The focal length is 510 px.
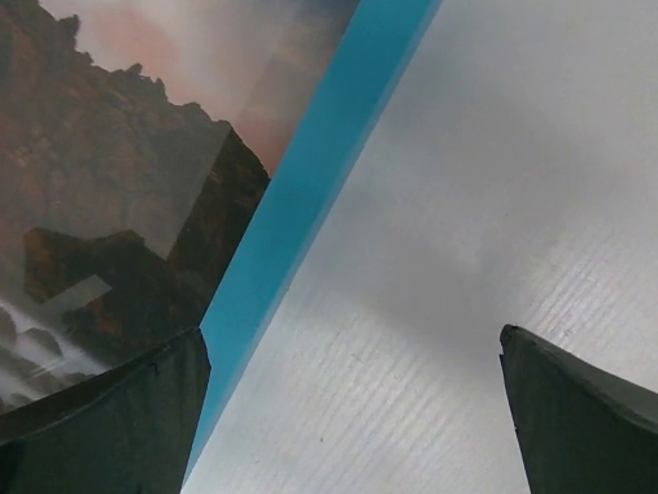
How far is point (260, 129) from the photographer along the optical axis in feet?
0.600

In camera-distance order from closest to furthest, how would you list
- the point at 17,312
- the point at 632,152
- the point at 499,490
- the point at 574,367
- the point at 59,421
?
the point at 59,421 → the point at 574,367 → the point at 632,152 → the point at 499,490 → the point at 17,312

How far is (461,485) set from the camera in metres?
0.187

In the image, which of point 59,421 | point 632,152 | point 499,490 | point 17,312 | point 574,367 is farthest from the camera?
point 17,312

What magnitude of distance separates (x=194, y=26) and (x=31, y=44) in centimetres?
6.3

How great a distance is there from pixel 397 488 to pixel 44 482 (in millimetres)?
153

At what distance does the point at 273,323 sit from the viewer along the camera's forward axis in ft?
0.632

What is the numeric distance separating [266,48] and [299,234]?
0.065 metres

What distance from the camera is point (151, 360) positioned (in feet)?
0.367

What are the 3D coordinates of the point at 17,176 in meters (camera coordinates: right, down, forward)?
(-0.121, -0.027, 0.202)

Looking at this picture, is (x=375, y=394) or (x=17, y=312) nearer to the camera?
(x=375, y=394)

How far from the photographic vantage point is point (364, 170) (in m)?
0.179

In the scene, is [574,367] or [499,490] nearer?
[574,367]

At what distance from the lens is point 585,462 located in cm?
9.0

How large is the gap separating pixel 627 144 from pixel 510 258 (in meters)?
0.053

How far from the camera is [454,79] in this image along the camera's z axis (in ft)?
0.557

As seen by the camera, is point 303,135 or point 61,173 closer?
point 303,135

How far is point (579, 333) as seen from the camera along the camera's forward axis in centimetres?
17.2

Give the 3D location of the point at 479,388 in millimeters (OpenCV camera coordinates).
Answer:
(56, 53, 181)

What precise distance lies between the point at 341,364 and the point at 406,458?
0.149ft

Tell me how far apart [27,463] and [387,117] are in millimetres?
144

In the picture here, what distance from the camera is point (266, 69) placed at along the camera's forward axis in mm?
180

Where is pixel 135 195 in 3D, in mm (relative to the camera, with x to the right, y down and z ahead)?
(-73, -19, 194)
